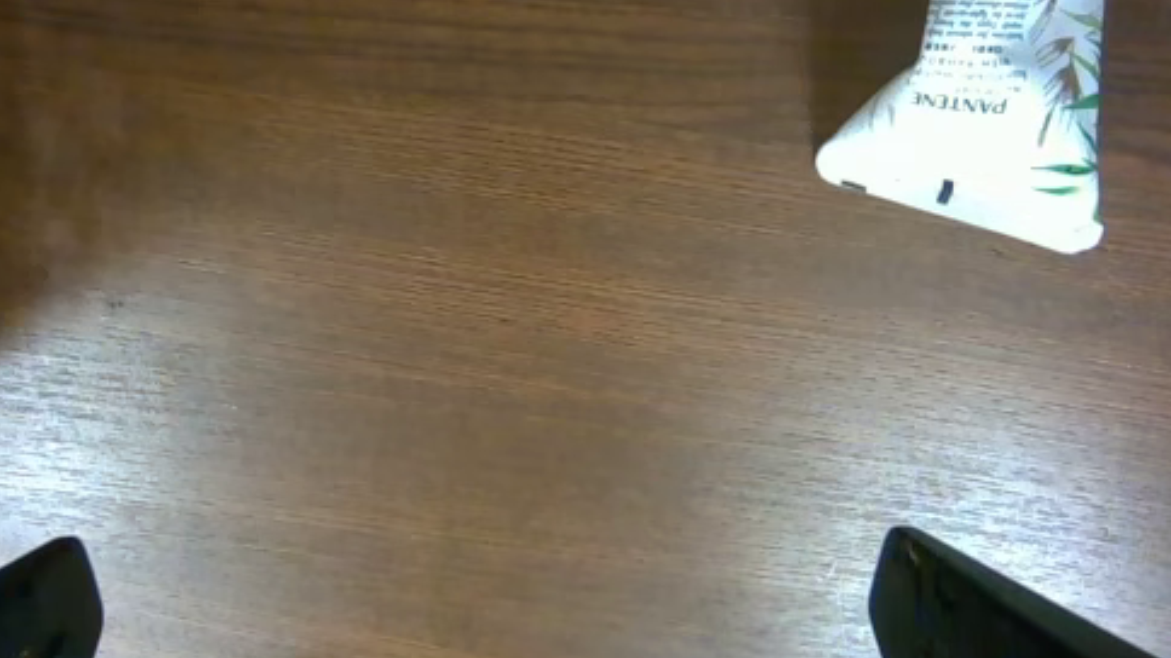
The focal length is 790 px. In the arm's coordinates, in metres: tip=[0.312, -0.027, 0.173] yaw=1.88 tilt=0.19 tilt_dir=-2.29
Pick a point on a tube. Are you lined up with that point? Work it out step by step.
Tube: at (968, 141)
Where the gripper would land: (541, 243)
Error right in the picture: about 0.114 m
Error up in the picture: about 0.040 m
Picture right, in the arm's axes = (cos(yaw), sin(yaw)) = (cos(1.88), sin(1.88)) = (-0.304, 0.953)
Picture up, in the arm's axes = (-sin(yaw), cos(yaw)) = (-0.953, -0.304)
Move = error right * picture right + error up * picture up = 0.114 * (-0.304, 0.953) + 0.040 * (-0.953, -0.304) = (-0.073, 0.096) m
Goal = tip + move = (0.312, -0.027) + (-0.073, 0.096) = (0.239, 0.069) m
Distance to move = sqrt((-0.073)^2 + 0.096^2) = 0.121 m
Lined up (within 0.02 m)? 0.121 >= 0.02, so no
